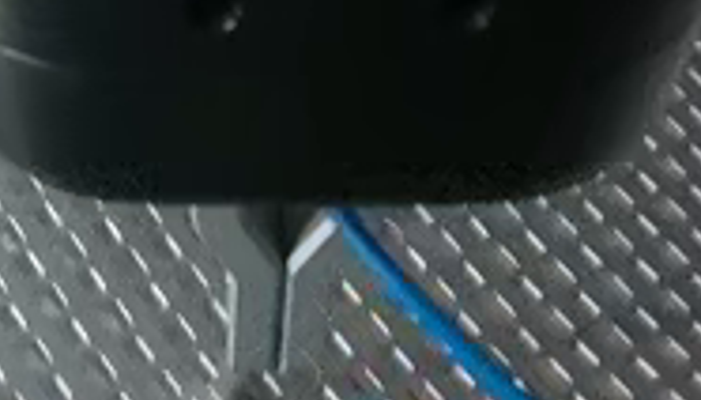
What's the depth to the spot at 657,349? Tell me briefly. Somewhere near 395 mm.
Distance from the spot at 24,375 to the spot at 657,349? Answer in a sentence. It comes to 208 mm.
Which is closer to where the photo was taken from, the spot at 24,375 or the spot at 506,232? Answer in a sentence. The spot at 24,375 is nearer the lens.
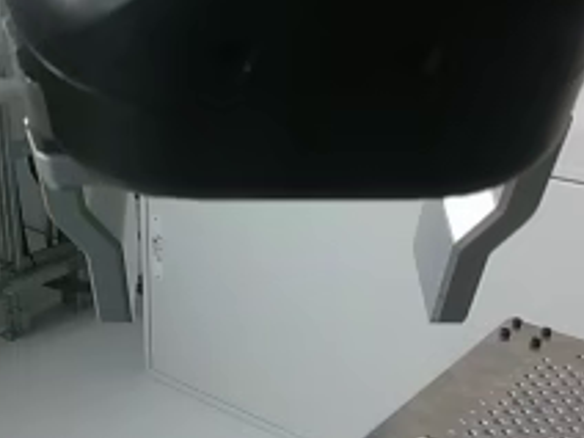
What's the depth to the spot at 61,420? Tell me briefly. Somewhere near 1816 mm.
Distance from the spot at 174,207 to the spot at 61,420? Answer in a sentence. It comes to 541 mm.
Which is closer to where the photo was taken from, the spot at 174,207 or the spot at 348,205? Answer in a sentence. The spot at 348,205 is nearer the lens.
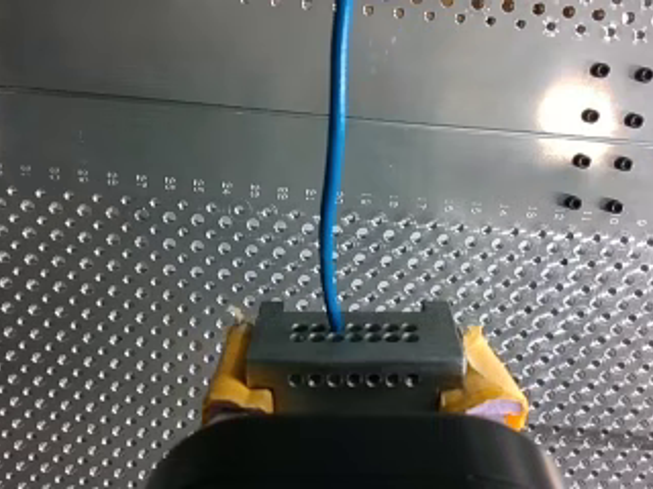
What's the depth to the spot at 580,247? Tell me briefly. Somewhere near 449 mm.
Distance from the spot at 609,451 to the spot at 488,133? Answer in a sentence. It comes to 282 mm.
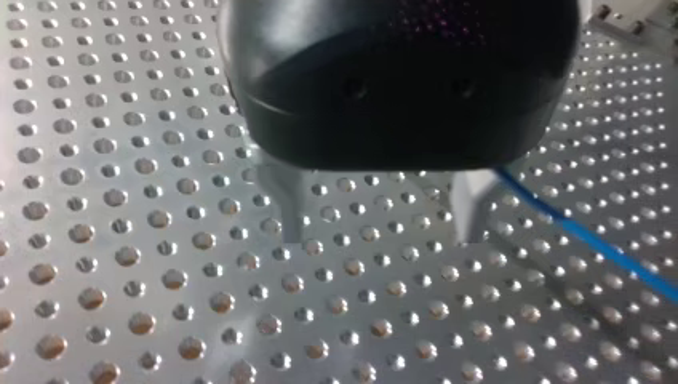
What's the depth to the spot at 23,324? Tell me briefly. Somewhere near 165 mm.
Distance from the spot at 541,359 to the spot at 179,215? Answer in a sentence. It comes to 164 mm.
